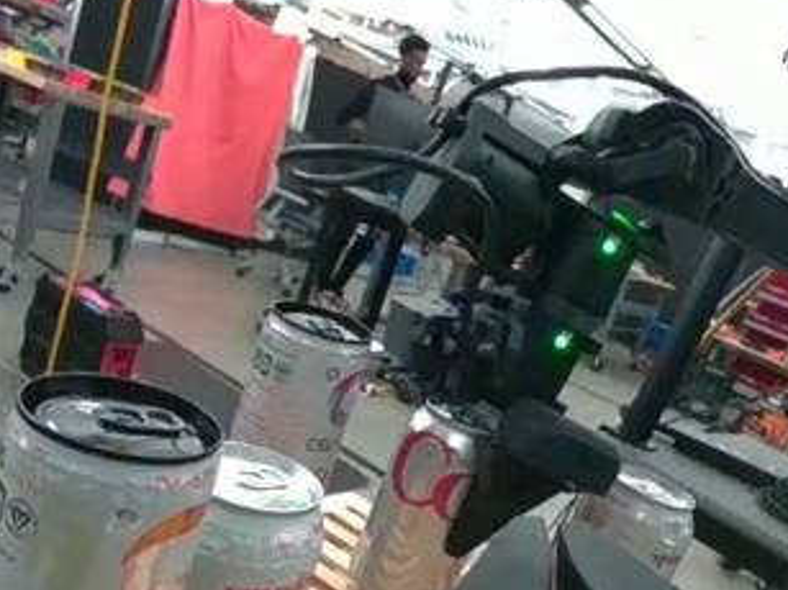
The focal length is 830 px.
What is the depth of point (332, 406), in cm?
42.3
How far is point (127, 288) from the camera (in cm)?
445.5
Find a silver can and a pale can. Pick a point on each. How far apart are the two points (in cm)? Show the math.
Silver can: at (311, 360), depth ≈ 40.9 cm
Pale can: at (637, 516), depth ≈ 46.8 cm
Difference across the image ≈ 19.1 cm
Depth difference = 46.8 - 40.9 = 5.9 cm
Distance = sqrt(difference across the image^2 + depth difference^2) = sqrt(19.1^2 + 5.9^2) = 20.0 cm
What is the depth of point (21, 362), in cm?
313.4
